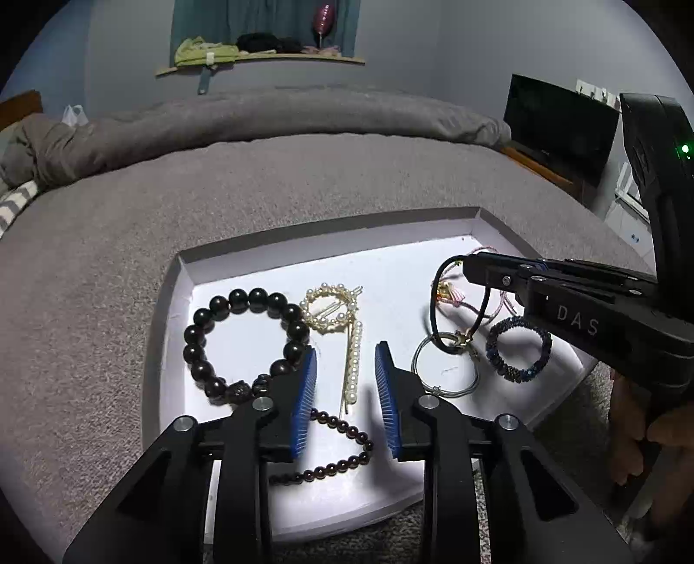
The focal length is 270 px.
**Question:** What's the z-distance of point (528, 315) from the camera? Tell me briefly.
**Answer:** Maybe 9.3 cm.

**Question:** What's the z-distance of point (545, 139) from the camera? Tell me briefly.
**Answer:** Maybe 97.5 cm.

**Question:** What's the z-distance of point (289, 106) from the camera? Tell me briefly.
**Answer:** Maybe 52.3 cm.

